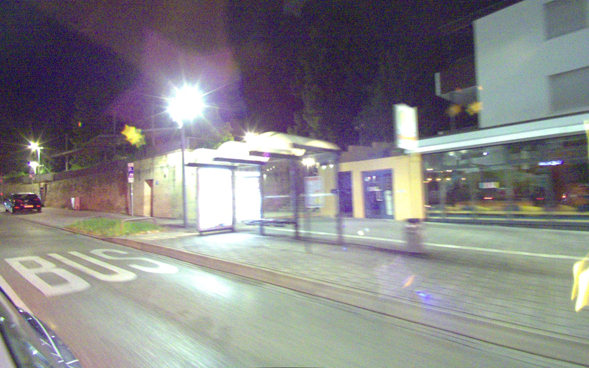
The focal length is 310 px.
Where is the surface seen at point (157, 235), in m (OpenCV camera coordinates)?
(-4.33, 1.69, 10.02)

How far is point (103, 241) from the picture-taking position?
393 inches

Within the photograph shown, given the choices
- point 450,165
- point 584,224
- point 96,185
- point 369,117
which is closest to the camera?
point 584,224

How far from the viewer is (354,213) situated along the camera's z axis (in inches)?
592

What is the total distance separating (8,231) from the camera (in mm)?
12456

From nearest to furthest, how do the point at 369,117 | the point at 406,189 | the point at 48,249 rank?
the point at 48,249 → the point at 406,189 → the point at 369,117

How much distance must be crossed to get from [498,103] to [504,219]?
19.6 feet

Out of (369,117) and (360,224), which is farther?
(369,117)

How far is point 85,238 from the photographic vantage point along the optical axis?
1071cm

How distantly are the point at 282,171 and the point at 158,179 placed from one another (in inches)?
300

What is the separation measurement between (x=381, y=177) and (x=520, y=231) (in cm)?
719

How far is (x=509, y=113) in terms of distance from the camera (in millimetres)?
13385

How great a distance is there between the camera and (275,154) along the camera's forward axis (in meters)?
8.35

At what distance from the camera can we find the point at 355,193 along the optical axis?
48.6 feet

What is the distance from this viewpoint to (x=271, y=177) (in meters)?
19.6

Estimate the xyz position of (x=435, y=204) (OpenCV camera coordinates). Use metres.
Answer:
(5.91, 0.85, 12.44)

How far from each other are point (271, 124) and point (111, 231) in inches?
2029

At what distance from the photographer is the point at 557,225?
9553 millimetres

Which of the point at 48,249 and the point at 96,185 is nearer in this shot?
the point at 48,249

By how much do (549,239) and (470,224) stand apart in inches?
132

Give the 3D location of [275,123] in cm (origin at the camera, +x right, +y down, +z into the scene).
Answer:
(-275, -1109, 5824)

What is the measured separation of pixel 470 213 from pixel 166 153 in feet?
48.5

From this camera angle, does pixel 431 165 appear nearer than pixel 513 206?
No
